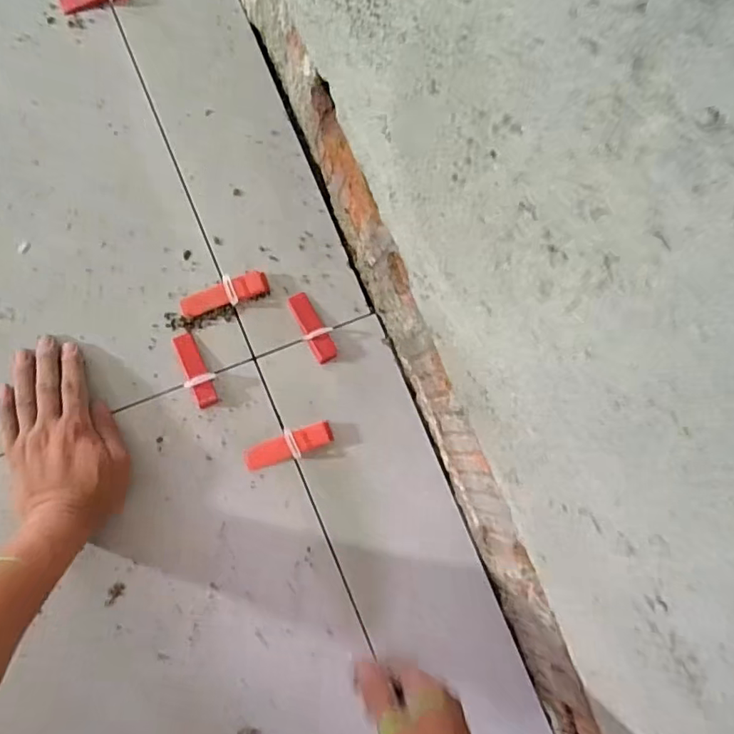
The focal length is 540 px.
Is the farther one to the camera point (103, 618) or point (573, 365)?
point (103, 618)

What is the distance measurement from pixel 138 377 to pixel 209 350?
0.235 ft

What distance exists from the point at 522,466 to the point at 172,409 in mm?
312

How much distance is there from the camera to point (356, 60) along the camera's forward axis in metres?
0.387

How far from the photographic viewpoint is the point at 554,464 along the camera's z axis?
0.351 m

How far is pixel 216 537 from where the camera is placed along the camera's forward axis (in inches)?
19.34

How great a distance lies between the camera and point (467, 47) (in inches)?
11.18

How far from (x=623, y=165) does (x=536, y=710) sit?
0.528 metres

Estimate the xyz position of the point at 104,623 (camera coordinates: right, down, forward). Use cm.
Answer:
(-23.8, 23.2, 44.9)

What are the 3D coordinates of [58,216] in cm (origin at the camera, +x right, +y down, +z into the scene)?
(-30.2, -14.4, 49.2)

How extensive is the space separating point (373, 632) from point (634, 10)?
0.491m

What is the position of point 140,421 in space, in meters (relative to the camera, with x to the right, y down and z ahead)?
(-0.217, 0.053, 0.485)

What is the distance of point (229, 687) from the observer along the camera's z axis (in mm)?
471

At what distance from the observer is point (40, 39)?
0.514 meters

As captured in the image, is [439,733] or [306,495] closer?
[439,733]

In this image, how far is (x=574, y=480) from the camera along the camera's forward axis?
33.8cm

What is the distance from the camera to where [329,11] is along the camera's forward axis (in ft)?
1.283

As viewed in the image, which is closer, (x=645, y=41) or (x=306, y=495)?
(x=645, y=41)

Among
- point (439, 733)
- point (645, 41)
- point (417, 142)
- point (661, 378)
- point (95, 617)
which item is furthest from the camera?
point (95, 617)

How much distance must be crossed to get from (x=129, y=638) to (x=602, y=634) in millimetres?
381

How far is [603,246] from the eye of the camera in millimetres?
253

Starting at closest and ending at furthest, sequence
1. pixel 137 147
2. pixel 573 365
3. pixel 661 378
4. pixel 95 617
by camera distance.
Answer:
1. pixel 661 378
2. pixel 573 365
3. pixel 95 617
4. pixel 137 147

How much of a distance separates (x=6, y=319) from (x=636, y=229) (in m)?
0.503
